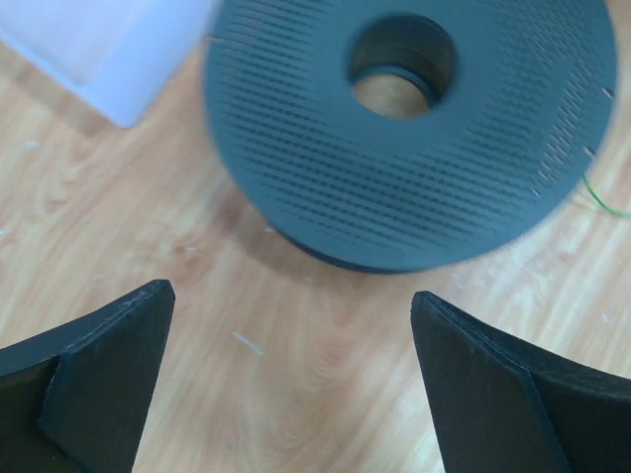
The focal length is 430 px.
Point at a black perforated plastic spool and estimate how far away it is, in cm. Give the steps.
Location: (397, 195)
Opposite edges: (214, 136), (602, 136)
Size in the image = 602 - 214 = 388 px
Physical size: about 18.1 cm
Distance = focal length * physical size / size in the image = 430 * 18.1 / 388 = 20.1 cm
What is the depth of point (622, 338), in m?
0.24
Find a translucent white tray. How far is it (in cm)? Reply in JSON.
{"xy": [111, 45], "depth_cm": 29.3}
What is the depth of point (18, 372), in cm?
7.0
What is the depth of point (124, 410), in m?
0.11
